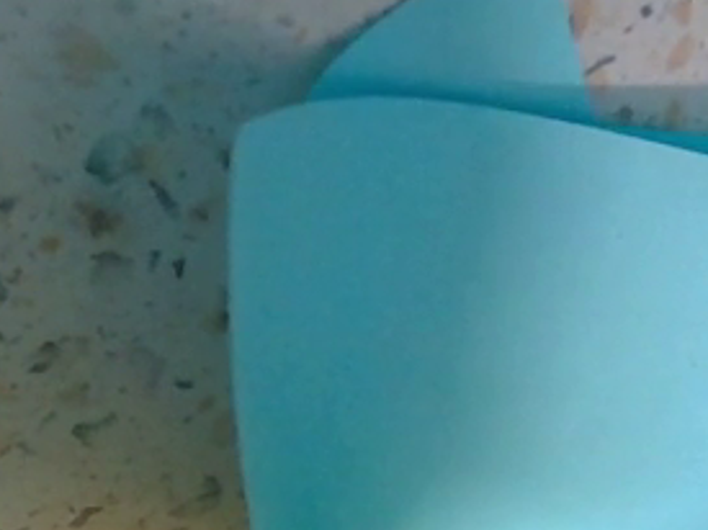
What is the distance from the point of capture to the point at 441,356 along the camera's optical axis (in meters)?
0.085

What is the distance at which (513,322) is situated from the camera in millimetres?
87

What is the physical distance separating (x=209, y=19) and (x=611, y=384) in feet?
0.184

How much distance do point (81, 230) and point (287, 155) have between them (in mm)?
15

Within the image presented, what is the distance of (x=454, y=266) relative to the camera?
0.263 feet

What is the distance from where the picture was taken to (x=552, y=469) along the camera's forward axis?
0.332 feet

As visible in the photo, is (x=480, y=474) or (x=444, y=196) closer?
(x=444, y=196)

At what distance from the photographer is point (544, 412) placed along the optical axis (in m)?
0.095

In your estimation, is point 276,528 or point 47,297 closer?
point 47,297

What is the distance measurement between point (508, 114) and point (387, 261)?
0.014m

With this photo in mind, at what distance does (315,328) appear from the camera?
78mm

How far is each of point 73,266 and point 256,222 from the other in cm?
1.3

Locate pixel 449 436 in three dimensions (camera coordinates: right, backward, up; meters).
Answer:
(0.009, -0.092, -0.016)

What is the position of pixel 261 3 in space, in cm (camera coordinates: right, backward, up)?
(-0.6, -6.1, 1.6)

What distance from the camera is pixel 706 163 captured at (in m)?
0.086

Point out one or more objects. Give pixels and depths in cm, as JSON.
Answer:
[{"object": "thin light-blue paper sheet", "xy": [552, 418], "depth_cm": 9.6}]

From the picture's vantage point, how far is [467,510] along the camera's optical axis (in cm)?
9.9

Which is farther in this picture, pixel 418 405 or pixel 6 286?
pixel 418 405
